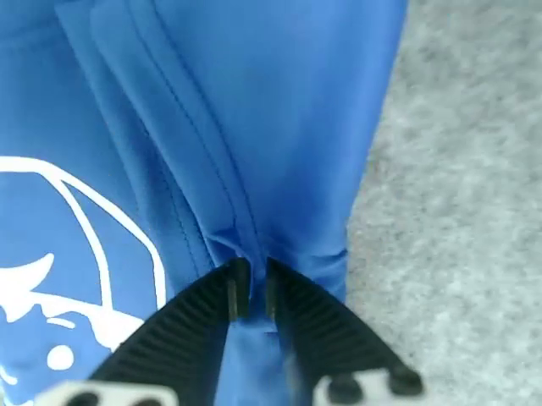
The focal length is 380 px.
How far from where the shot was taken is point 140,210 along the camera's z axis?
13.2cm

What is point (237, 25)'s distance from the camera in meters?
0.111

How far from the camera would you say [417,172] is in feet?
0.435

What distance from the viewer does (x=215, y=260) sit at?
13.6cm

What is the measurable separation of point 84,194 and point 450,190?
0.127m

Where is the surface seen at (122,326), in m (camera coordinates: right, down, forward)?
(-0.057, 0.048, 0.150)

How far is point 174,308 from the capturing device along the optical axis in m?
0.103

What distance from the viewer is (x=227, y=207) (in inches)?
5.17

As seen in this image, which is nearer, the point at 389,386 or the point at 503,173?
the point at 389,386

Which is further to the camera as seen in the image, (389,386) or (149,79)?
(149,79)

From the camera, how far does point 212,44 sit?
0.114 m

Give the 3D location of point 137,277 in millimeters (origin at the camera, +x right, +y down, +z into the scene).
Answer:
(-49, 27, 142)

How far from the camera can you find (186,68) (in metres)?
0.118

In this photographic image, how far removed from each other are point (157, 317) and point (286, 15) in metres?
0.090

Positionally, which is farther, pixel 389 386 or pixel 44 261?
pixel 44 261

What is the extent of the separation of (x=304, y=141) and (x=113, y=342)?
0.109 metres

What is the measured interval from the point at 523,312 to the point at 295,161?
0.371 ft
